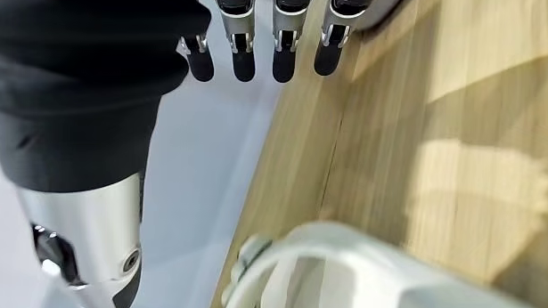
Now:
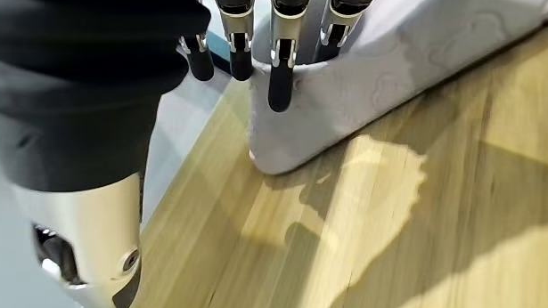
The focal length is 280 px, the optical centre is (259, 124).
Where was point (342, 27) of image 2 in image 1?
on the gripper
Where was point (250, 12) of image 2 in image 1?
on the gripper
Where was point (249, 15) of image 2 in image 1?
on the gripper
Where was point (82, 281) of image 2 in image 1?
on the gripper
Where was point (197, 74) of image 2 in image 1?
on the gripper
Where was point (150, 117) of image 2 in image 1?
on the gripper
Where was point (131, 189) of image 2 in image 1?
on the gripper
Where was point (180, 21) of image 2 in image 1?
on the gripper
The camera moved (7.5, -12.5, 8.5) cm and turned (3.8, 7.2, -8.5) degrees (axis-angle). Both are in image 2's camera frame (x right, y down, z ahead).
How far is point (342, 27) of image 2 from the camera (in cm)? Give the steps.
In image 1: it moves with the camera, so can't triangulate
Depth ≈ 12.6 cm
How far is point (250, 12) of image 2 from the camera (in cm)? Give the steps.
In image 1: it moves with the camera, so can't triangulate
Depth ≈ 13.3 cm
